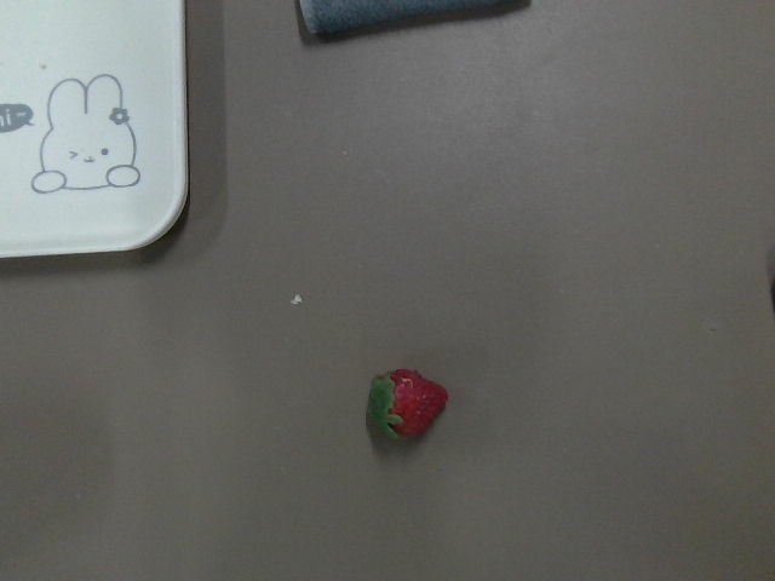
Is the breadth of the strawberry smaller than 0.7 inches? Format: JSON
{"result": false}

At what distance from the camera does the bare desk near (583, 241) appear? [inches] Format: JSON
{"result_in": 11.0}

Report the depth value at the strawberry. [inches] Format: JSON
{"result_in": 9.8}

